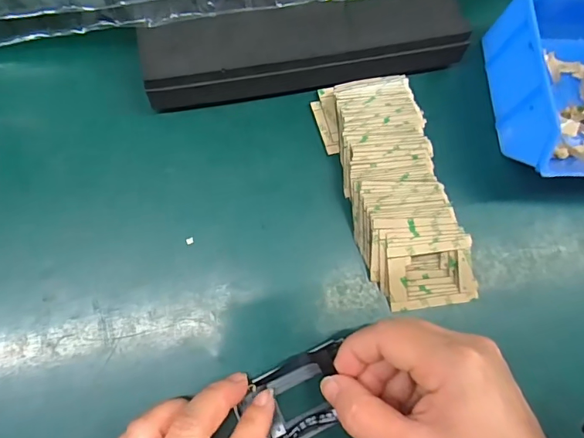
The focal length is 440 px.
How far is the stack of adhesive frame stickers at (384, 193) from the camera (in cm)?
28.3
